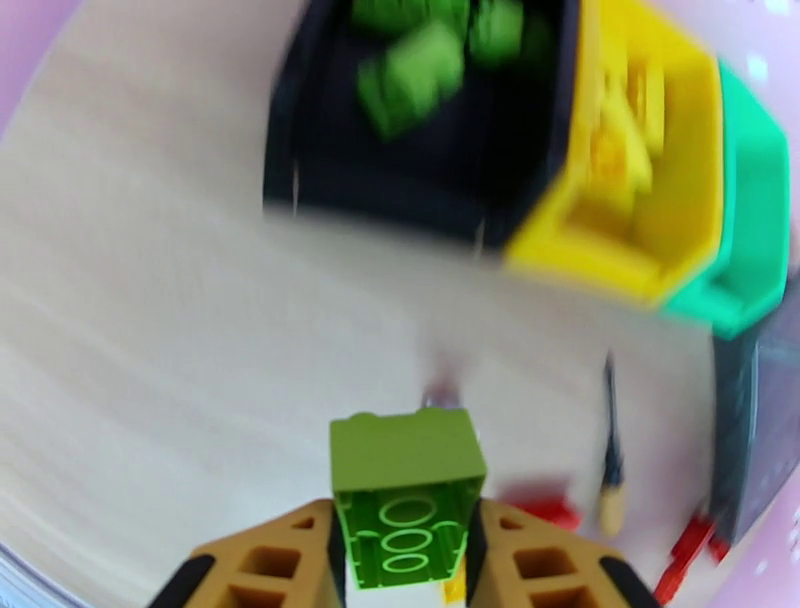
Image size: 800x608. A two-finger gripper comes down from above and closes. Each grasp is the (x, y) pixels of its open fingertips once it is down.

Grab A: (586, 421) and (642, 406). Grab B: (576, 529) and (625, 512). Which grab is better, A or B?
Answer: B

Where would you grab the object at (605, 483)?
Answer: [[579, 506], [632, 482]]

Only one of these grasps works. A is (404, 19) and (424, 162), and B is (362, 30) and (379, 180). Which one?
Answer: A

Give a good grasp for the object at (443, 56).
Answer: [[377, 46], [433, 132]]

